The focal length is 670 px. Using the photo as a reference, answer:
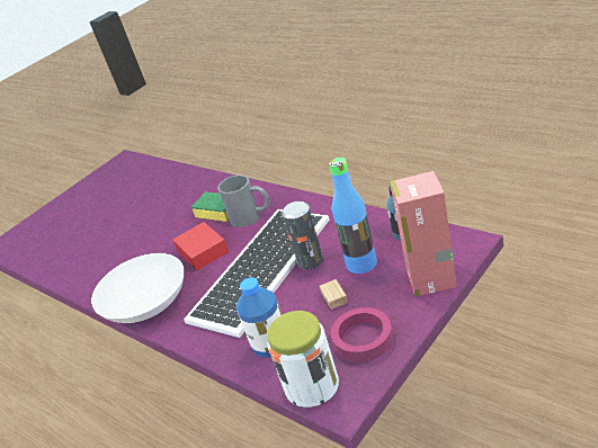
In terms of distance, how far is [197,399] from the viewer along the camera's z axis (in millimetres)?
2044

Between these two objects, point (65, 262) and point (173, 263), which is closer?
point (173, 263)

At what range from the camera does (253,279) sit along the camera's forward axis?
3.633ft

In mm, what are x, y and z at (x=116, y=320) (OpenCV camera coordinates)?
(-346, 183, 1265)

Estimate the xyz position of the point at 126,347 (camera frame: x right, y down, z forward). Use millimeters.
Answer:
(-599, 428, 2315)

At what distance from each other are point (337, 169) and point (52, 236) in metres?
0.861

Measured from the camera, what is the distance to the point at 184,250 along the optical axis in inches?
55.70

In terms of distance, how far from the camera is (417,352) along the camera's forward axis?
1.091 m

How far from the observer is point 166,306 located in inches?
50.68

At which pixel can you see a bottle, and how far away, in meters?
(257, 314), 1.098 meters

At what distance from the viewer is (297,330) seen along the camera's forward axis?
99.8 centimetres

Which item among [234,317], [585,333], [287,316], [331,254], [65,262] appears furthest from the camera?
[585,333]

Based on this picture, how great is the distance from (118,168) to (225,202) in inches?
21.98

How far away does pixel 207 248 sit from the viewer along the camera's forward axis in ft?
4.595

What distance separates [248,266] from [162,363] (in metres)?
0.999

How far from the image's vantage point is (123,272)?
1.403 meters

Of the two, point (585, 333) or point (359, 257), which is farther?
point (585, 333)

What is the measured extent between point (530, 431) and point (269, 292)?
3.086ft

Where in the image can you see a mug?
(241, 200)
